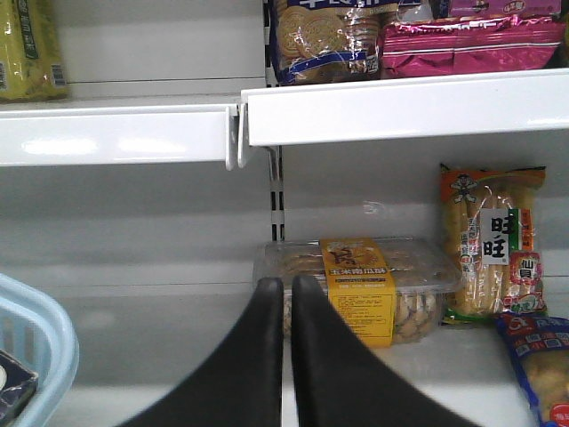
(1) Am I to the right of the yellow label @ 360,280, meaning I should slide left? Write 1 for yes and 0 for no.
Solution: 0
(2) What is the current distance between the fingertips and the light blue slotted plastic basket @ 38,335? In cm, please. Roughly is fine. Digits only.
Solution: 25
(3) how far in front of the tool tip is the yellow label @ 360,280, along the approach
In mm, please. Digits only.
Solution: 333
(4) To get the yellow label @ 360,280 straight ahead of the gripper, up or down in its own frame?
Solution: down
